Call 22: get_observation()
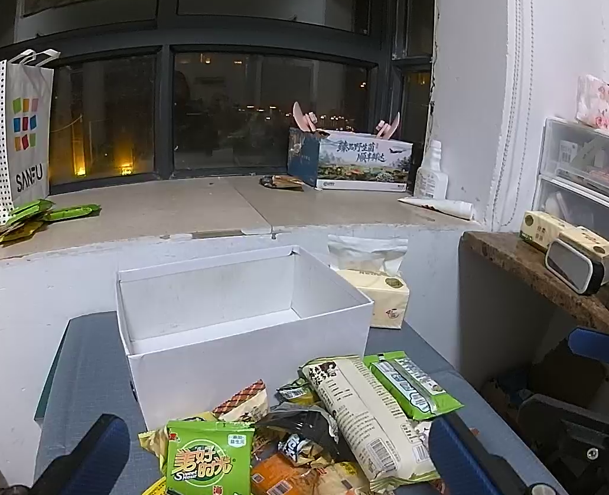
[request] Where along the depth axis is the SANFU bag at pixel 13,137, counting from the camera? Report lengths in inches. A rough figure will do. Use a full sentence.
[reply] Seen from the camera, the SANFU bag at pixel 13,137 lies at a depth of 24 inches.
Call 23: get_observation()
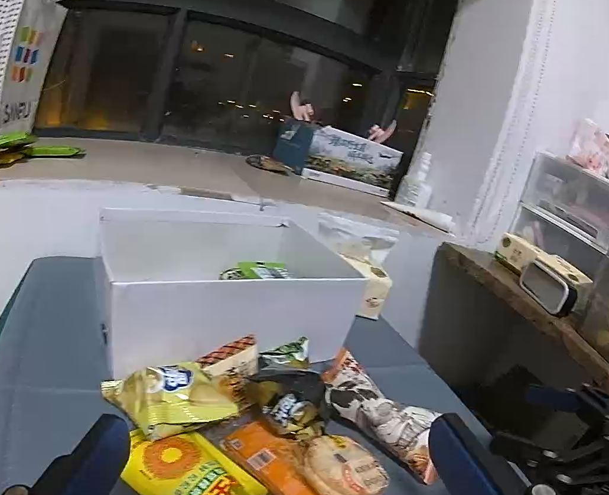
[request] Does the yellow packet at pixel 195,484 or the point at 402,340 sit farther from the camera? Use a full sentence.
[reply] Given the yellow packet at pixel 195,484 and the point at 402,340, the farther one from the lens is the point at 402,340.
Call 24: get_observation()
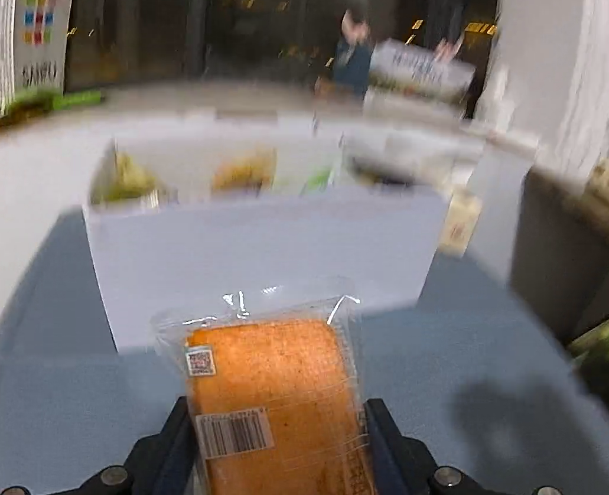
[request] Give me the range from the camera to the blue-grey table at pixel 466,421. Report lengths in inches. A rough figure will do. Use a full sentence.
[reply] The blue-grey table at pixel 466,421 is at a depth of 9 inches.
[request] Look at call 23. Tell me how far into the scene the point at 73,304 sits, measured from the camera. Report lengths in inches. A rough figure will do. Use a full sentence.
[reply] Looking through the camera, the point at 73,304 is about 15 inches away.
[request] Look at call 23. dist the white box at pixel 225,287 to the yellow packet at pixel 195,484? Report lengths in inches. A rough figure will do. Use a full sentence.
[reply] The distance from the white box at pixel 225,287 to the yellow packet at pixel 195,484 is 7 inches.
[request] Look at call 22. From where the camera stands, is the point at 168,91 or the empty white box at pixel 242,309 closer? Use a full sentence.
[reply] Comparing the point at 168,91 with the empty white box at pixel 242,309, the nearer to the camera is the empty white box at pixel 242,309.
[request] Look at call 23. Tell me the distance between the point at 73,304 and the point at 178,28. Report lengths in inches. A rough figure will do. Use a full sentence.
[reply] From the point at 73,304 to the point at 178,28 it is 33 inches.
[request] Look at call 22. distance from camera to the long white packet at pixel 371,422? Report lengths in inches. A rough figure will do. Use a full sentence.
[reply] Along the camera's viewing axis, the long white packet at pixel 371,422 is 12 inches out.
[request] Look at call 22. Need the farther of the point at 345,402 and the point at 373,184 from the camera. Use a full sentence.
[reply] Between the point at 345,402 and the point at 373,184, the one lying at greater depth is the point at 373,184.
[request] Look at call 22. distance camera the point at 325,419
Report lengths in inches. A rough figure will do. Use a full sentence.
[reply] The camera is separated from the point at 325,419 by 11 inches.
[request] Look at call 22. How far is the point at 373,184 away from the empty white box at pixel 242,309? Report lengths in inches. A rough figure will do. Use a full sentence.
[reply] The distance from the point at 373,184 to the empty white box at pixel 242,309 is 24 inches.
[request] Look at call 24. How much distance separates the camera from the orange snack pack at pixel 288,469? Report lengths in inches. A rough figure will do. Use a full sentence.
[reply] The depth at the orange snack pack at pixel 288,469 is 4 inches.
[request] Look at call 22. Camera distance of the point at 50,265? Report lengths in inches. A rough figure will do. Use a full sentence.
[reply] The photo places the point at 50,265 at a depth of 19 inches.
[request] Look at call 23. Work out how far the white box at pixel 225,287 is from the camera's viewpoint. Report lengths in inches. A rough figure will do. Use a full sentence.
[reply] The range from the camera to the white box at pixel 225,287 is 12 inches.
